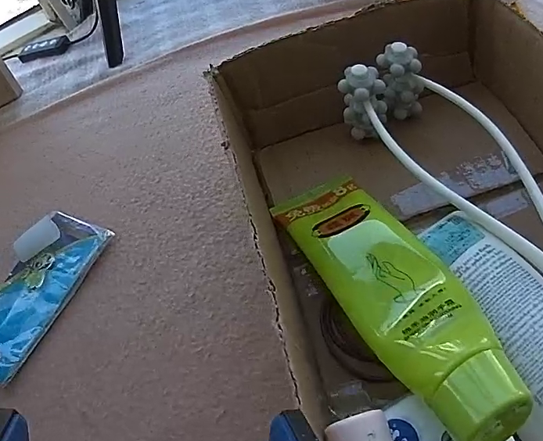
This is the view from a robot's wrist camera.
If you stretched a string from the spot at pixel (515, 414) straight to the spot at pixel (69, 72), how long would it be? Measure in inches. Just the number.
17.5
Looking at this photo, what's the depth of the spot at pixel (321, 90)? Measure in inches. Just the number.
10.4
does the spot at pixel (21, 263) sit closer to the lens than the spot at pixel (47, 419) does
no
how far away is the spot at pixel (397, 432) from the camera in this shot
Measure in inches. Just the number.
5.7
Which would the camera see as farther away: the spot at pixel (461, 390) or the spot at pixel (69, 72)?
spot at pixel (69, 72)
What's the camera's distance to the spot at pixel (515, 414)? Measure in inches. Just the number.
4.7
